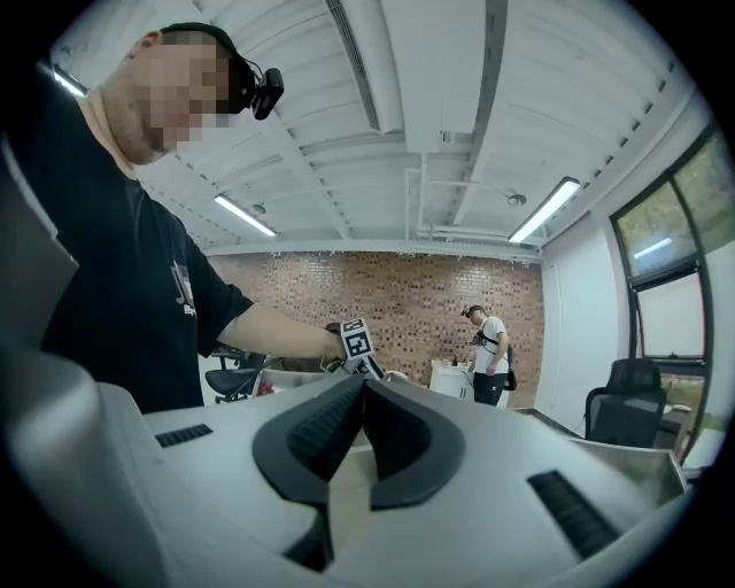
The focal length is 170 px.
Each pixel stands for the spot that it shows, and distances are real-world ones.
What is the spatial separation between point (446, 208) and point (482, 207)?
0.495m

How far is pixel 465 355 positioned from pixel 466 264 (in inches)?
53.96

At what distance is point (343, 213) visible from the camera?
103.20 inches

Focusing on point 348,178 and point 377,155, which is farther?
point 348,178

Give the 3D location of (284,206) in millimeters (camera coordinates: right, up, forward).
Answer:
(-1366, 1427, 2521)

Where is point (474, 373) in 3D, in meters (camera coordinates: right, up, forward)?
(1.225, -0.924, 1.688)

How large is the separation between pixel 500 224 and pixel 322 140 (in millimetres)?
2591

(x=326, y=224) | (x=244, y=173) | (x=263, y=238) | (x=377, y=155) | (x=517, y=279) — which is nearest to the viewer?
(x=377, y=155)

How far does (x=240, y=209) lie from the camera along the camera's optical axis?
191.2 centimetres

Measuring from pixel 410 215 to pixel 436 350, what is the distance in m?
2.030

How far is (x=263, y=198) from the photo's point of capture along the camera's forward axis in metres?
2.343

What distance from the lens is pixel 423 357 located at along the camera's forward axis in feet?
7.764

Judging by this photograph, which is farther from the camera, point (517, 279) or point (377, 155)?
point (517, 279)

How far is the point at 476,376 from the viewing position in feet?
5.436

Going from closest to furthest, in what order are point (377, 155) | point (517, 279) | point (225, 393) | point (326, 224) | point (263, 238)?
point (225, 393) → point (377, 155) → point (517, 279) → point (326, 224) → point (263, 238)

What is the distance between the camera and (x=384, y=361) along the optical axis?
2489 millimetres

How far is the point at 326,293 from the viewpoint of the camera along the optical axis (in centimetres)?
292.6

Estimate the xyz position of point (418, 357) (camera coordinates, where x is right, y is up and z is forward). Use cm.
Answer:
(74.5, -94.6, 238.2)

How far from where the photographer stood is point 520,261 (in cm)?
224.8

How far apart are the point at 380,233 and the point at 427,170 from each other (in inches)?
58.66

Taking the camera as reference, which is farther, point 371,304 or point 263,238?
point 263,238

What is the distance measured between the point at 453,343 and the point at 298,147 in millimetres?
3109

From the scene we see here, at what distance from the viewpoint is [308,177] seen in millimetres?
1720
